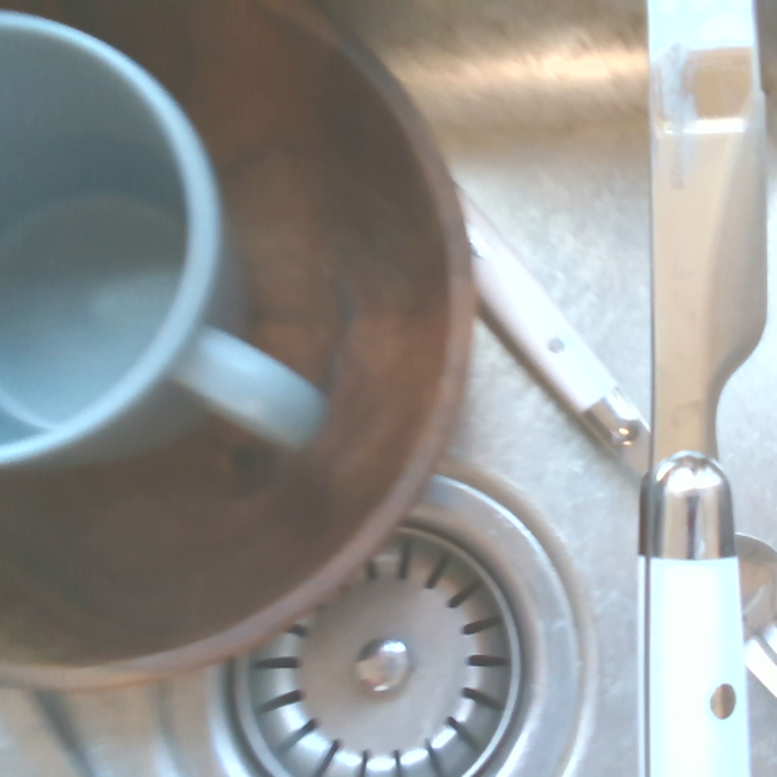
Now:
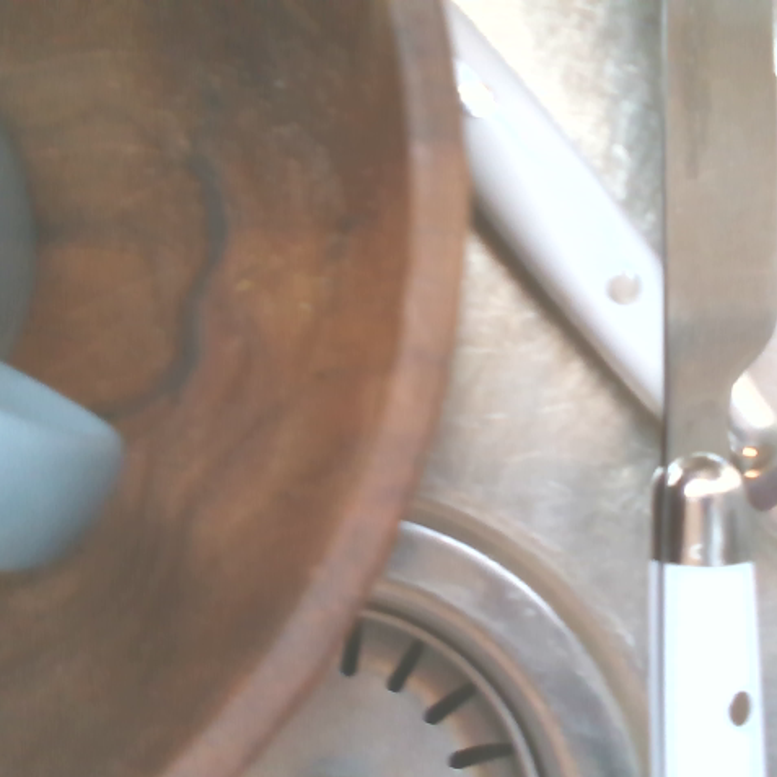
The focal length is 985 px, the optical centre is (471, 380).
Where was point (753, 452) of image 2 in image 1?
[627, 433]
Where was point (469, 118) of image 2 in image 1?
[477, 257]
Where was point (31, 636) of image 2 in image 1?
[249, 522]
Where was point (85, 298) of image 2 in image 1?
[275, 350]
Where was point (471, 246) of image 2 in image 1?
[479, 326]
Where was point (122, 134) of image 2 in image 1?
[296, 265]
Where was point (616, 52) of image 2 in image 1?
[556, 221]
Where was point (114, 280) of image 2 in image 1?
[290, 341]
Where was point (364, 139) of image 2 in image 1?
[425, 272]
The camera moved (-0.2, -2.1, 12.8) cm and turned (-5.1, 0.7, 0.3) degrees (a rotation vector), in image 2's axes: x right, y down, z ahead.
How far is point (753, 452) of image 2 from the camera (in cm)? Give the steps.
Match in image 1: (627, 433)
Lens distortion: small
Corrected for the turn = (627, 433) rotated by (5.1, -0.7, -0.3) degrees = (615, 344)
Shift in x = 615 - 753 = -138 px
Pixels from centre = 615 - 471 = 144 px
Depth = (focal length · move right - pixels from centre · move ahead) / shift = (985 · (-0.2) - 144 · 12.8) / (-138) = (-197 - 1843.2) / (-138) = -2040.2 / (-138) = 14.8 cm
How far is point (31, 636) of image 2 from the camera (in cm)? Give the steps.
Match in image 1: (249, 522)
Lens distortion: small
Corrected for the turn = (249, 522) rotated by (5.1, -0.7, -0.3) degrees = (239, 435)
Shift in x = 239 - 31 = 208 px
Pixels from centre = 239 - 471 = -232 px
Depth = (focal length · move right - pixels from centre · move ahead) / shift = (985 · (-0.2) - (-232) · 12.8) / 208 = (-197 - (-2969.6)) / 208 = 2772.6 / 208 = 13.3 cm
